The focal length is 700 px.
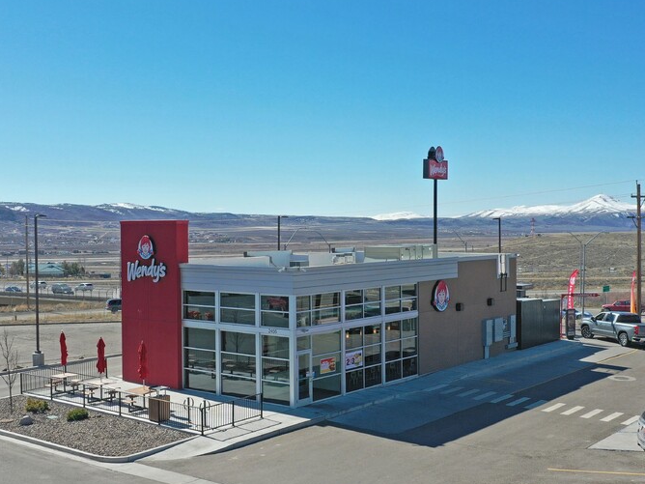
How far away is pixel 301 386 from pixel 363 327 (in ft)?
13.8

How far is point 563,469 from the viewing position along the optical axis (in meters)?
19.1

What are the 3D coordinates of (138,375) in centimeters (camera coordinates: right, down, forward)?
(-790, 573, 2999)

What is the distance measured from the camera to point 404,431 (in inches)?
908

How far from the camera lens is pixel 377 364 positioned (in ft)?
97.8

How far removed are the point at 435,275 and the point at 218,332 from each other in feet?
35.6

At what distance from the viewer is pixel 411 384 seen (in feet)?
99.0

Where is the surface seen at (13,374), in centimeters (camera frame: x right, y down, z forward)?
(-1429, 611, 3215)

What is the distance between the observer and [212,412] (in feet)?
80.3

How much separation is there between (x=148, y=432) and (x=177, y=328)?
675 centimetres

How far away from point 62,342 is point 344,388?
41.1 feet

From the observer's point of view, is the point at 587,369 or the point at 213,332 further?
the point at 587,369

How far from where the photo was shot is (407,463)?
19603mm

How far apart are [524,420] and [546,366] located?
37.8 feet

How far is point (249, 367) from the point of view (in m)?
27.2

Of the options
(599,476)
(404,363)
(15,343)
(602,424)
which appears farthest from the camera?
(15,343)

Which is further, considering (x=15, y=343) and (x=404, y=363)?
(x=15, y=343)

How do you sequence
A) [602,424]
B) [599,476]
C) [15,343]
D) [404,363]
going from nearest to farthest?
[599,476]
[602,424]
[404,363]
[15,343]

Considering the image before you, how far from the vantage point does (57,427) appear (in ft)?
78.0

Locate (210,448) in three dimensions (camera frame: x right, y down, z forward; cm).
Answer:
(-337, 620, 2094)

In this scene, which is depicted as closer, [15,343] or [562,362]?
[562,362]

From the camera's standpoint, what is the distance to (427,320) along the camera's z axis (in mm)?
32620

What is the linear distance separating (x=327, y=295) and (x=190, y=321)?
587 cm
